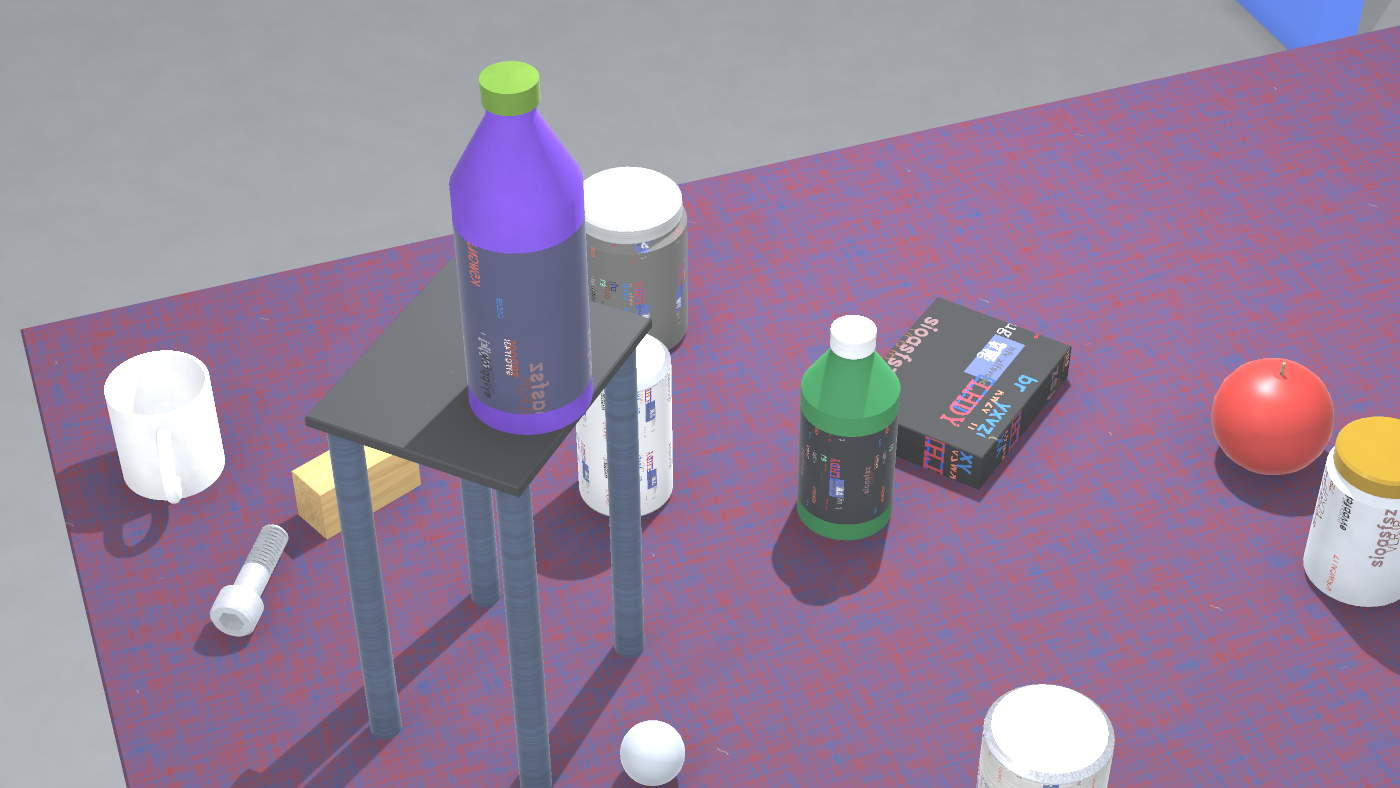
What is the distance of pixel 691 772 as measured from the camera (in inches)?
55.22

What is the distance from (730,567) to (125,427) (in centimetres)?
42.5

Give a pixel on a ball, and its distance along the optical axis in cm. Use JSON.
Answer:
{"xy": [652, 753], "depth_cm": 136.9}

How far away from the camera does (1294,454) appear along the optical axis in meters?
1.562

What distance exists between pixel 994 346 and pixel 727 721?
1.278ft

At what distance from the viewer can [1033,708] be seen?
1.296 metres

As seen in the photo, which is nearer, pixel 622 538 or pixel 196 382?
pixel 622 538

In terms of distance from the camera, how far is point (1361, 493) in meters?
1.447

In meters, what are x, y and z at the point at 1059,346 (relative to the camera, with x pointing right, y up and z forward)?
(0.264, 0.035, 1.665)

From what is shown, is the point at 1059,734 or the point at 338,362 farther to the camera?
the point at 338,362

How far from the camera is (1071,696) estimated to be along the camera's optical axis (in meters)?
1.303

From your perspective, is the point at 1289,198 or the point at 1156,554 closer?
the point at 1156,554

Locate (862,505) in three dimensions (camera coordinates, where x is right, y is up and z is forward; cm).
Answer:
(11.0, -7.6, 153.7)

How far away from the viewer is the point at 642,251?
5.354 feet

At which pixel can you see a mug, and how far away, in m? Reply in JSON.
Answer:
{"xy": [168, 440], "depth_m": 1.536}

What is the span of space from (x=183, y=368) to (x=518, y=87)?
22.31 inches

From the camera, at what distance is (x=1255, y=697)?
4.749 feet

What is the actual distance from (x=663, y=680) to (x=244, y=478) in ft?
1.167

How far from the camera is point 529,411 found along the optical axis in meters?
1.225
